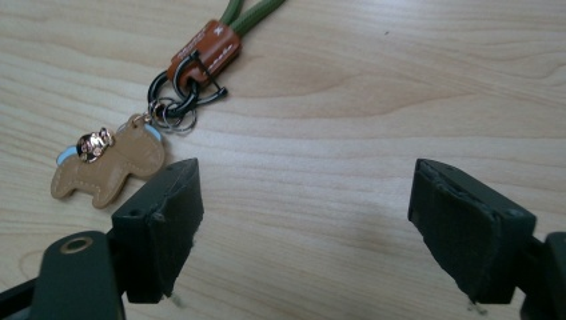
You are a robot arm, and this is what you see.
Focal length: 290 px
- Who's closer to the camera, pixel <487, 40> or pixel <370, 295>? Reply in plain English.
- Of pixel <370, 295> and pixel <487, 40>, the one nearer the lens is pixel <370, 295>.
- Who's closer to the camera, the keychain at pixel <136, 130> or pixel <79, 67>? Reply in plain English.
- Of pixel <79, 67> and the keychain at pixel <136, 130>, the one nearer the lens is the keychain at pixel <136, 130>.
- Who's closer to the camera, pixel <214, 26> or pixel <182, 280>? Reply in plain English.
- Of pixel <182, 280> and pixel <214, 26>, the one nearer the lens is pixel <182, 280>.
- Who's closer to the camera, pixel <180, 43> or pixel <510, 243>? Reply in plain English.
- Of pixel <510, 243> and pixel <180, 43>, the one nearer the lens is pixel <510, 243>.
